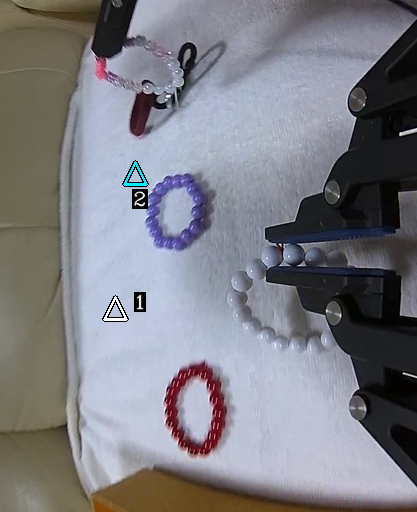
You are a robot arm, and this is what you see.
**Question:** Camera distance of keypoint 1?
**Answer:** approximately 25.1 cm

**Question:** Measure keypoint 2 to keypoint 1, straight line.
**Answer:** approximately 11.8 cm

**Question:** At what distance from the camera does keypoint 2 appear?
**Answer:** approximately 24.9 cm

